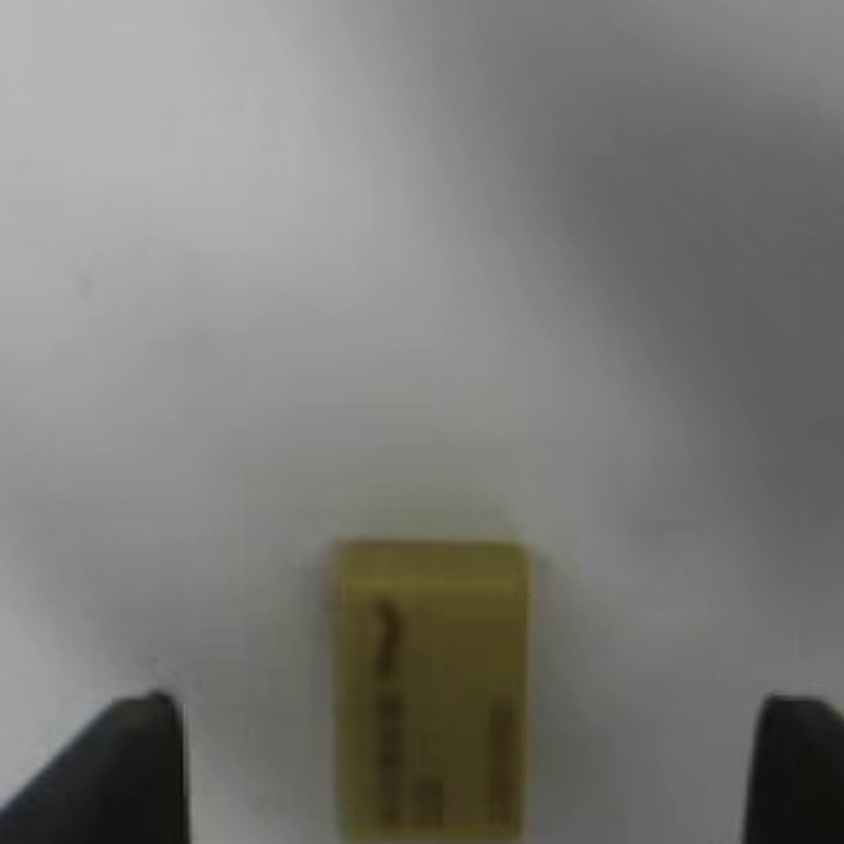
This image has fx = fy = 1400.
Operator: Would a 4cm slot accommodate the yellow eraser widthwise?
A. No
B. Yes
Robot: B.
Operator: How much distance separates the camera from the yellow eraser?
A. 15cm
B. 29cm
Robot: A.
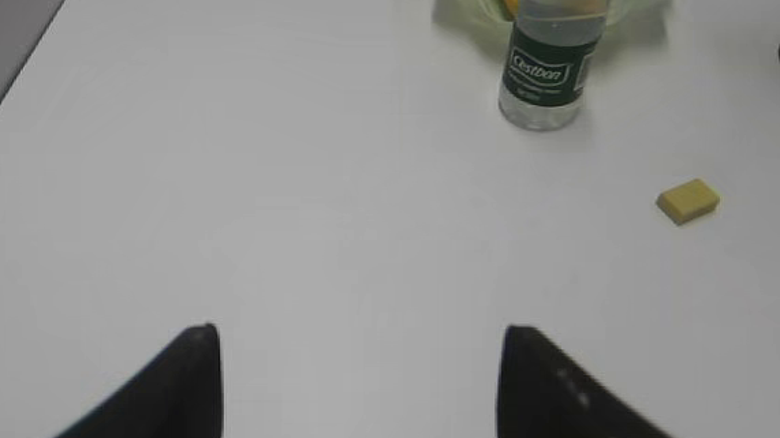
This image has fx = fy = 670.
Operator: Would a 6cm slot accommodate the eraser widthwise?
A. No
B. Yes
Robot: B.
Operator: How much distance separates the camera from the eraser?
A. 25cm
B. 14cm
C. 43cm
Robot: C.
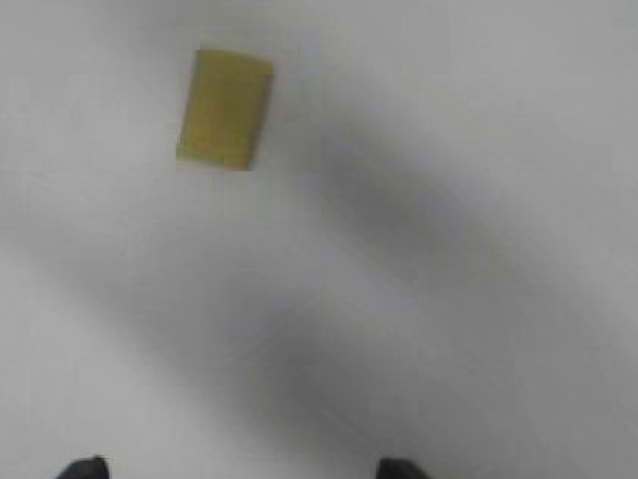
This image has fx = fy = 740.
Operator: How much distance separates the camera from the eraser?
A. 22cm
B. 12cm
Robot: A.
